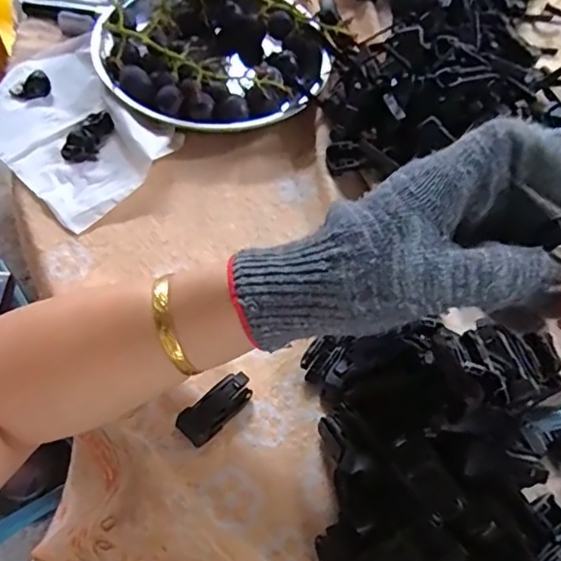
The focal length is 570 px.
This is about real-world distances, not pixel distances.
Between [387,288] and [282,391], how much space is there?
130mm

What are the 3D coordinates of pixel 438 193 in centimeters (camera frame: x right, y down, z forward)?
(6.4, -3.5, 23.8)

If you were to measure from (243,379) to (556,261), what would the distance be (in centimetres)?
17.4

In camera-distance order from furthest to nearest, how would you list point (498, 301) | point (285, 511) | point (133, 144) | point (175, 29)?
point (175, 29) > point (133, 144) > point (285, 511) > point (498, 301)

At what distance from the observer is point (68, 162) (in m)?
0.430

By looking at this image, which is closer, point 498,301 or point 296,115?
point 498,301

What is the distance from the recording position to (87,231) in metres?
0.392

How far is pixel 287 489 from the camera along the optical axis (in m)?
0.306

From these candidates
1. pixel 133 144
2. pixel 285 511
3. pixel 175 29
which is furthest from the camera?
pixel 175 29

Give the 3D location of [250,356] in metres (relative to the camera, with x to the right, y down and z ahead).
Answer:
(-0.019, 0.048, 0.349)

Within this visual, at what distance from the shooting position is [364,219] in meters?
0.243

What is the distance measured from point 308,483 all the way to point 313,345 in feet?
0.271

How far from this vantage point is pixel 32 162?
0.422 metres

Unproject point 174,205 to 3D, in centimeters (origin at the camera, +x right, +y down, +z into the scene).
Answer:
(-7.7, -5.3, 41.5)

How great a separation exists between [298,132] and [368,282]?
0.814ft

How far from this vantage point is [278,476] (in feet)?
1.016

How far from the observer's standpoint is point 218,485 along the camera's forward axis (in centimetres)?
30.4

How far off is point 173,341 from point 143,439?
8.0 centimetres

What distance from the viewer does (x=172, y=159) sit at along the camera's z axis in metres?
0.436

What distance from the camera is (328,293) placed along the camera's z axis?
24.3cm

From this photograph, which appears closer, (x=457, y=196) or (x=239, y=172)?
(x=457, y=196)

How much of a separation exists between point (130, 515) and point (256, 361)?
0.442 ft
